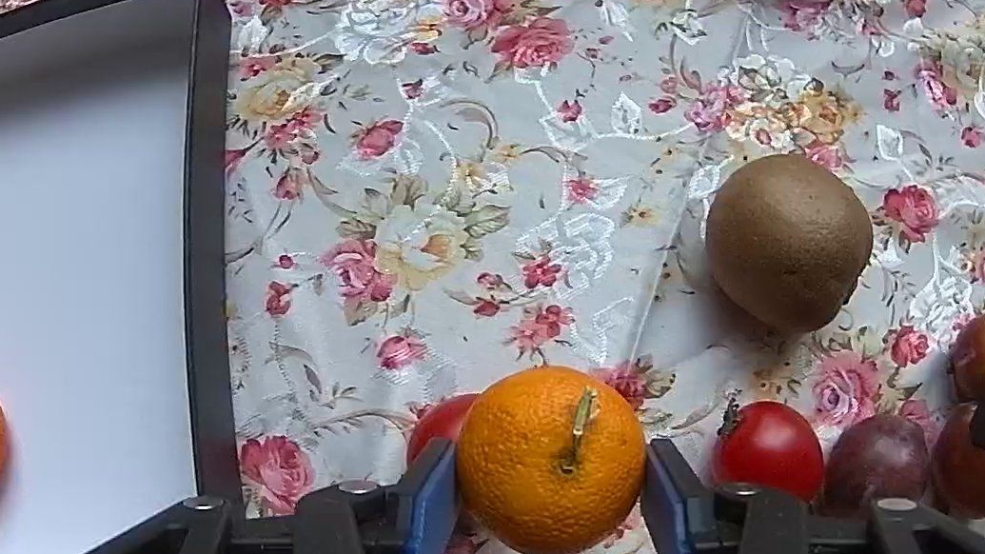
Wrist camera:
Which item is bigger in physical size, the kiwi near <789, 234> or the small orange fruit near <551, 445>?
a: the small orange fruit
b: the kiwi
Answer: b
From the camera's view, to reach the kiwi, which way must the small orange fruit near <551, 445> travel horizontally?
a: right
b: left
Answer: a
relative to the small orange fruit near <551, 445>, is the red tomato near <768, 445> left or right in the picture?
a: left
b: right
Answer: b
